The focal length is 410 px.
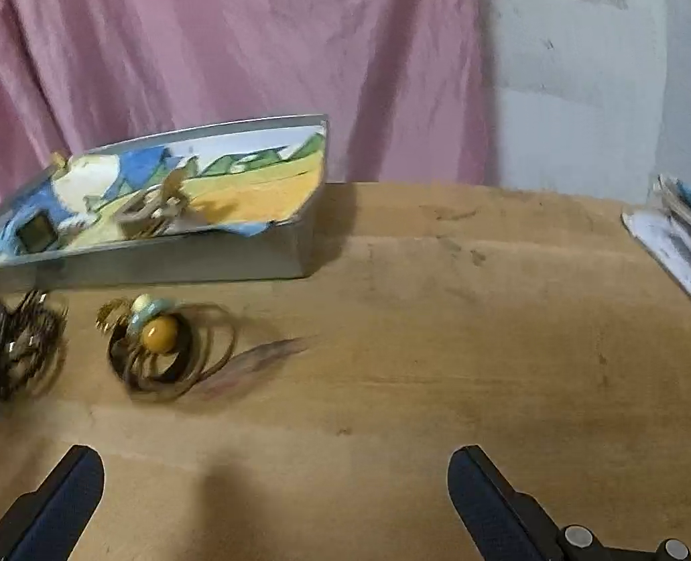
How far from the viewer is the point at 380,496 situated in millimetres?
127

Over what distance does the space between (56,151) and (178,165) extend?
58.3 cm

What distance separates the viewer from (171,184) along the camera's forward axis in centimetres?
25.0

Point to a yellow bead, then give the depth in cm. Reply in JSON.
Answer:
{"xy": [159, 334], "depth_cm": 17.7}

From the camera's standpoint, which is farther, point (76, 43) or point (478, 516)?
point (76, 43)

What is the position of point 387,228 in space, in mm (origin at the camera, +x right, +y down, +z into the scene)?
(28, -34, 271)

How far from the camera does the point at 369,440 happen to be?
0.145 meters

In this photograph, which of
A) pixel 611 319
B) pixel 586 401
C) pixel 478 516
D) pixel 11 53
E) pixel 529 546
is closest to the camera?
pixel 529 546

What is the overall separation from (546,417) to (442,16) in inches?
29.23

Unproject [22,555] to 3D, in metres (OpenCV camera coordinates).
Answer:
(-0.058, 0.050, 0.045)

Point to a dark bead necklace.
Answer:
[15,348]

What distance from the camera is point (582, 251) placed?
0.813 feet

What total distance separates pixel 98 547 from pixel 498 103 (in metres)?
0.941

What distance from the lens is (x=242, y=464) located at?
5.40 inches

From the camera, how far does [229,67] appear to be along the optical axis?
2.436 ft

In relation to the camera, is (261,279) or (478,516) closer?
(478,516)

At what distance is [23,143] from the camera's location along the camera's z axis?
66.8cm

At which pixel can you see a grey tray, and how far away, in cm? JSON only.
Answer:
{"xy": [175, 267], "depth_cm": 22.1}

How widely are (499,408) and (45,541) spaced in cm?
15.9

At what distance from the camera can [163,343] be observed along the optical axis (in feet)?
0.583
